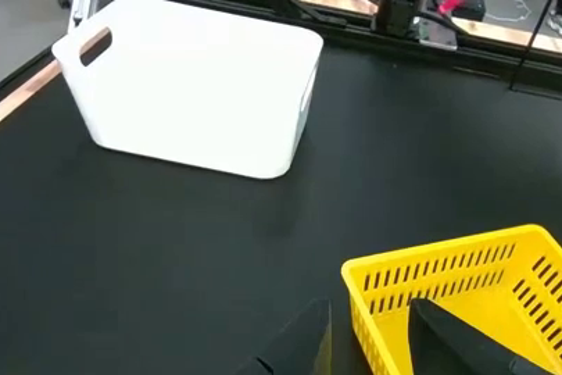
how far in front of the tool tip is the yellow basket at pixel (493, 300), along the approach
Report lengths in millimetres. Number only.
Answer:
203
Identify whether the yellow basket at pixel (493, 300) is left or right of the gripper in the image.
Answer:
right
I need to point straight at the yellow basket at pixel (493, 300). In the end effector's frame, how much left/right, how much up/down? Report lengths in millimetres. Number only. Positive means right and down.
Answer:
104, 97
